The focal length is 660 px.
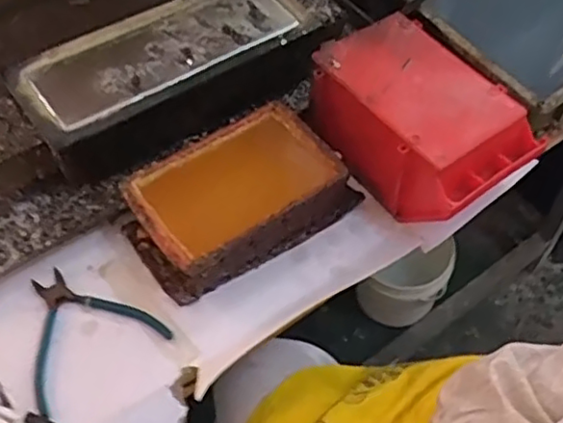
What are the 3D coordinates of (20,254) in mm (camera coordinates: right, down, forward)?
(-266, 44, 715)

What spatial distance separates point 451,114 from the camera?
2.164ft

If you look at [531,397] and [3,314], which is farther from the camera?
[3,314]

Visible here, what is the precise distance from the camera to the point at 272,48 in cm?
76.2

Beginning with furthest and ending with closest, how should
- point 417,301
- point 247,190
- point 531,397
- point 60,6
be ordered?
1. point 417,301
2. point 60,6
3. point 247,190
4. point 531,397

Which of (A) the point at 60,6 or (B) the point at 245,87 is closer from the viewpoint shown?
(B) the point at 245,87

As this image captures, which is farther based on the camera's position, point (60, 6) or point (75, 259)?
point (60, 6)

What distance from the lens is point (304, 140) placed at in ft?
2.329

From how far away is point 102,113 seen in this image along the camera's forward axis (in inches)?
28.21

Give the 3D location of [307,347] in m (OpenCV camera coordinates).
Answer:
(0.031, 0.159, 0.775)

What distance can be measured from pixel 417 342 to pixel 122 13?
2.761ft

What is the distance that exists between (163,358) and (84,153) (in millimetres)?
258

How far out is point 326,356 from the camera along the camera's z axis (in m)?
0.778

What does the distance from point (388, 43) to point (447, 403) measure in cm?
40.1

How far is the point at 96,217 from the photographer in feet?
2.365

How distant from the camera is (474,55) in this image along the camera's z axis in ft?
2.588

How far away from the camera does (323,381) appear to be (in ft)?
2.307

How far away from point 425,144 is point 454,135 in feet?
0.108

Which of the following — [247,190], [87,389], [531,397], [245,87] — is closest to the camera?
[531,397]

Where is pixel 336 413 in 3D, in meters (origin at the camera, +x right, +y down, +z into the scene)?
(0.051, 0.186, 0.607)

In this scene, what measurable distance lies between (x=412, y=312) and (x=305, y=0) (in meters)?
0.814

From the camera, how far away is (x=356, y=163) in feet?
2.411

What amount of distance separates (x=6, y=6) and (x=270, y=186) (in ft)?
1.650
